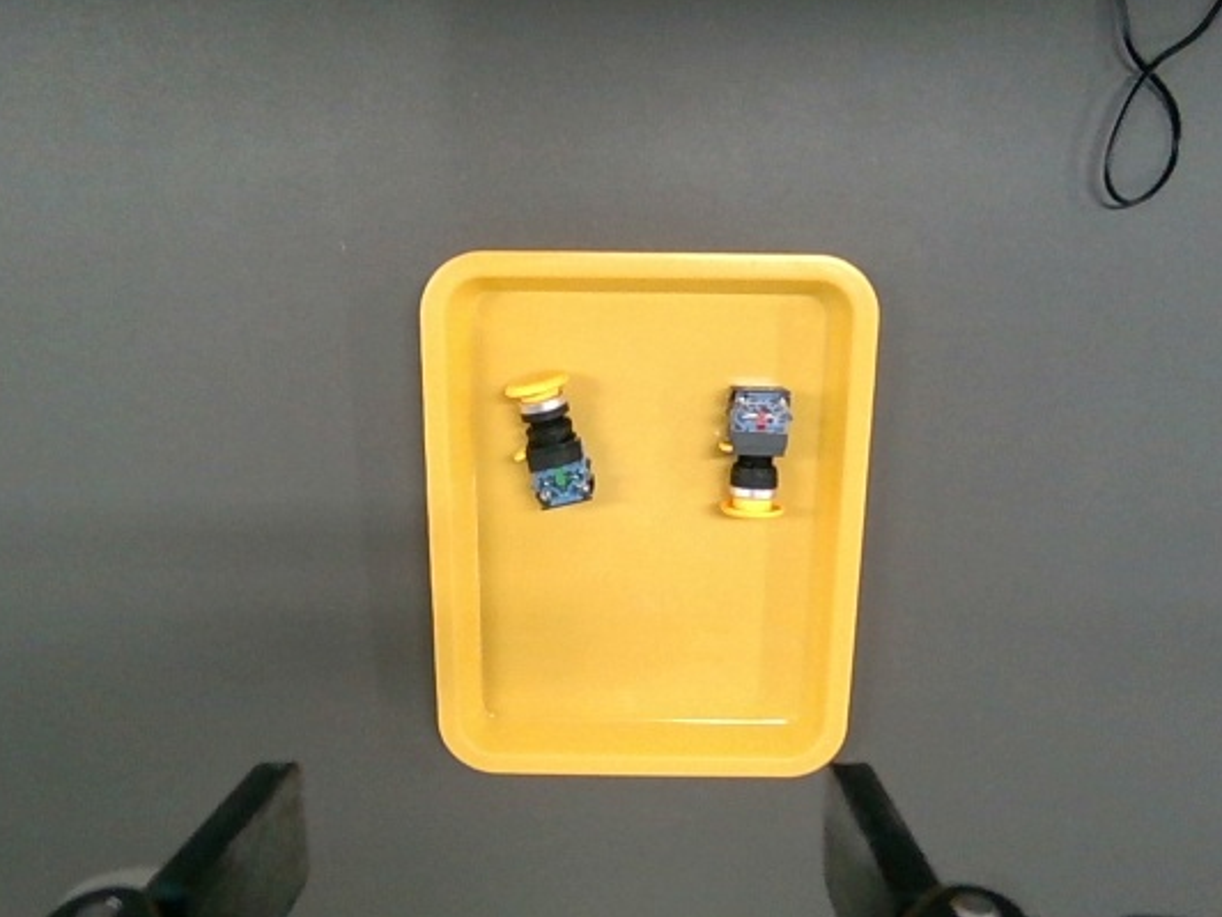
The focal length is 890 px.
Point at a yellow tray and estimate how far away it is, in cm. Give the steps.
Position in the image: (637, 628)
Opposite edges: (643, 774), (649, 257)
Size in pixels = sqrt((649 - 643)^2 + (774 - 257)^2) = 517 px
Actual size: about 33.2 cm
Distance = focal length * actual size / size in pixels = 890 * 33.2 / 517 = 57.2 cm
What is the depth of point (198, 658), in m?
0.603
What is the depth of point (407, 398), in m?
0.558
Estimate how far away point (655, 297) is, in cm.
53.8
